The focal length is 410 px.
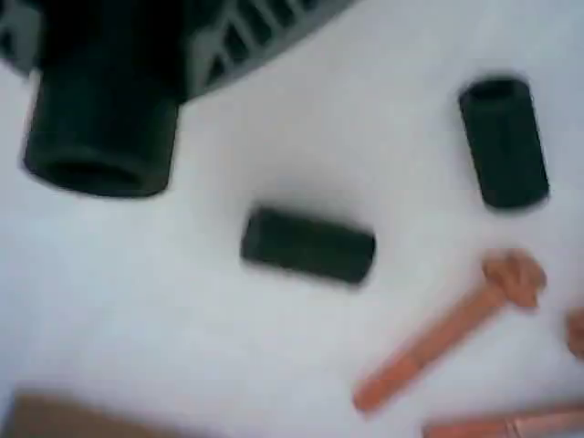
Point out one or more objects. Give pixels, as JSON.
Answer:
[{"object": "black sleeve", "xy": [101, 128]}]

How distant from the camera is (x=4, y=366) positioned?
20.3 cm
